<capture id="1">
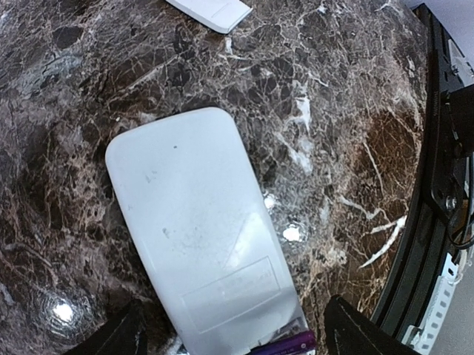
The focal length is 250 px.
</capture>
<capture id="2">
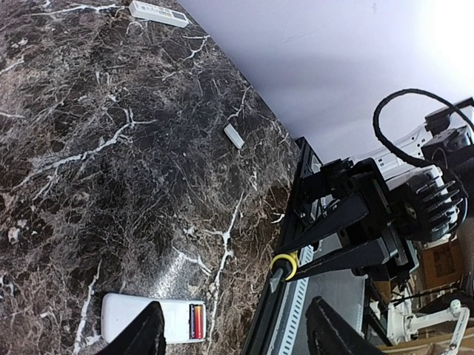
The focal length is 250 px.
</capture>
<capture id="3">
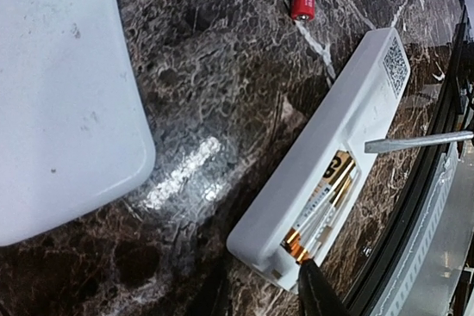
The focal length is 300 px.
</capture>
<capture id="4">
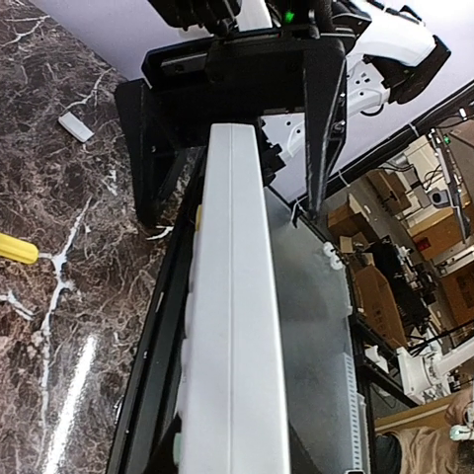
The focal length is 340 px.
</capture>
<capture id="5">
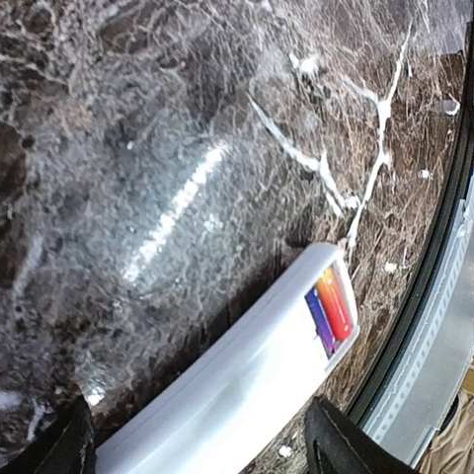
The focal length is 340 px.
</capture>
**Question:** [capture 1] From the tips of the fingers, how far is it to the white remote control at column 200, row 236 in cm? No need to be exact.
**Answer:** About 4 cm.

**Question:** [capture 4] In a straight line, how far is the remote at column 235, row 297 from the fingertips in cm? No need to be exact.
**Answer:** About 5 cm.

